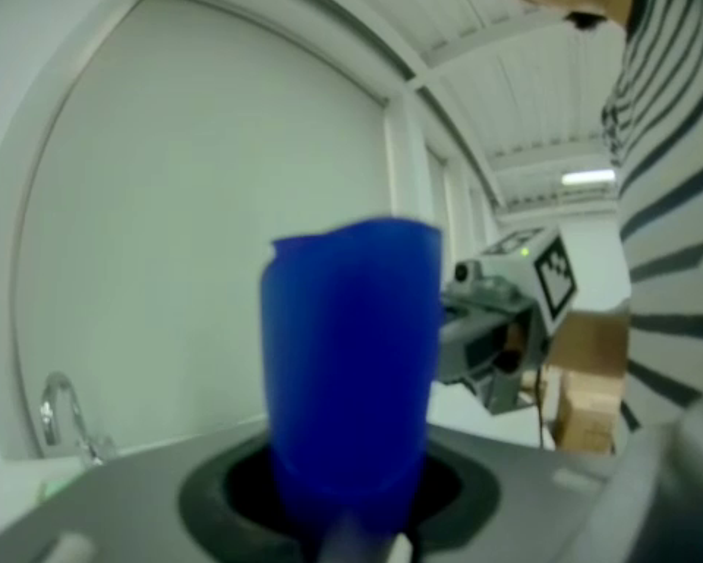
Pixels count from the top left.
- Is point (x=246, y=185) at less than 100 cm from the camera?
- yes
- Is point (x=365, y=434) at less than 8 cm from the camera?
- yes
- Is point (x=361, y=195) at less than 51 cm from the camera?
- no
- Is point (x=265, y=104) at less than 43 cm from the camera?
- no
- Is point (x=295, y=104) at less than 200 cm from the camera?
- yes
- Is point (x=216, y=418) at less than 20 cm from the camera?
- no
